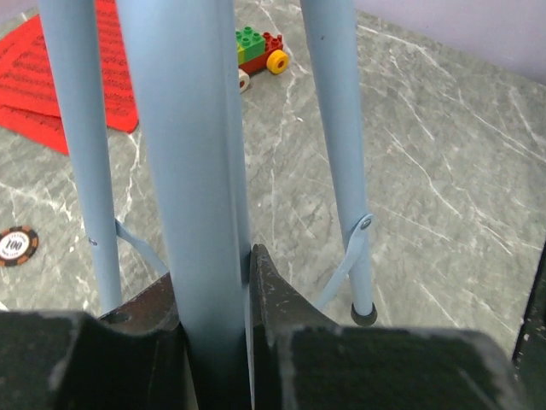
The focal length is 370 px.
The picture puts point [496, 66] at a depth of 530 mm.
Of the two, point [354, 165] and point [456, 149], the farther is point [456, 149].
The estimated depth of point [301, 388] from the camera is 31 mm.
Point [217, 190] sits 71 mm from the camera.
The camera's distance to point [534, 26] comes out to 506 mm.
